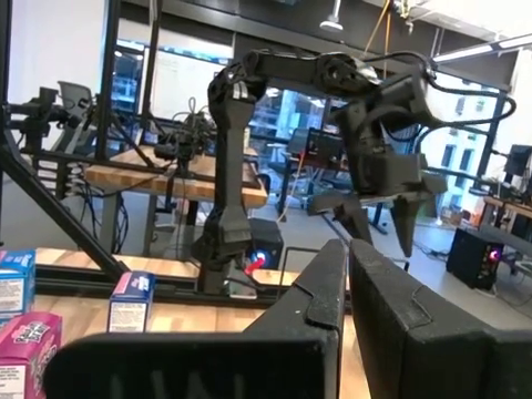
> So the gripper's too far from the pink Raisin Bran cereal box at (7, 367) — which way should it move in the image, up or down?
down
> Could the fingertips reach the blue cereal box at (133, 295) by traveling at most 59 centimeters in a straight line?
Yes
> Does a 6 centimeters forward stroke of the gripper carry the fingertips past the pink Raisin Bran cereal box at (7, 367)?
No
> As pictured, is the pink Raisin Bran cereal box at (7, 367) to the left or the right of the gripper fingers?
left
